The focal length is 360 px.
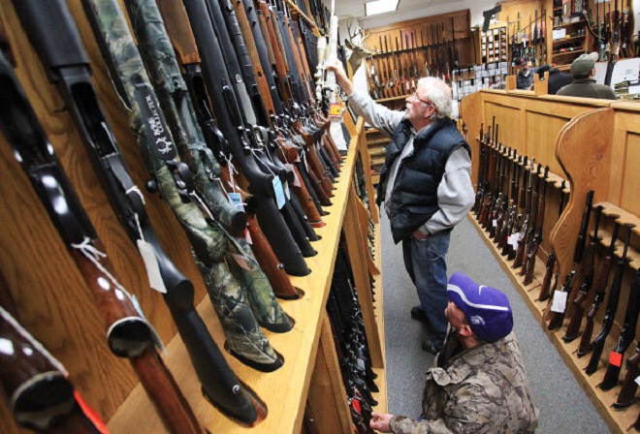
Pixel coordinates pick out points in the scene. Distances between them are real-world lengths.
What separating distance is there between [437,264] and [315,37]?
66.5 inches

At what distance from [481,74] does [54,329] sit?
6.38 meters

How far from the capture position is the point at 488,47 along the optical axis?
248 inches

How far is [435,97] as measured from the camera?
1.93 metres

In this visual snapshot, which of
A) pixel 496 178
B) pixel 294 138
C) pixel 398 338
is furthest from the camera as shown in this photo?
pixel 496 178

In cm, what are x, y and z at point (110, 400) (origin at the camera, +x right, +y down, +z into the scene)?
(-30, 26, 51)

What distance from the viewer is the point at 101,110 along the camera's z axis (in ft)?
1.33

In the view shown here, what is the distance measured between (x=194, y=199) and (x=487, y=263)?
322 cm

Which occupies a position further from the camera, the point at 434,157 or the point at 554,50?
the point at 554,50

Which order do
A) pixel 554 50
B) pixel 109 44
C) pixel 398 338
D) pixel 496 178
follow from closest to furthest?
pixel 109 44, pixel 398 338, pixel 496 178, pixel 554 50

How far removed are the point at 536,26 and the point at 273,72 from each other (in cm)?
685

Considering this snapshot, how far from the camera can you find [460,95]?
5566 millimetres

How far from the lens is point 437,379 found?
1247 mm

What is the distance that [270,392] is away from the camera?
1.64ft

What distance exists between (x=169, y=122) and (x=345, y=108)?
2.10 m

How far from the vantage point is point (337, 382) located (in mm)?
835

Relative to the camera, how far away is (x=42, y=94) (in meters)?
0.45

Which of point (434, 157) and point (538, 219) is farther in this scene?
point (538, 219)

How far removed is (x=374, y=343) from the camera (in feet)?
6.06

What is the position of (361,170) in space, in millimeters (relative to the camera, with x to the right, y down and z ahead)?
(358, -409, 3123)

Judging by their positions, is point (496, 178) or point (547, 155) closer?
point (547, 155)

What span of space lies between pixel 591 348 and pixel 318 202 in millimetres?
1870

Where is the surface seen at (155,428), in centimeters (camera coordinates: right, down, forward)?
(-21, 27, 46)
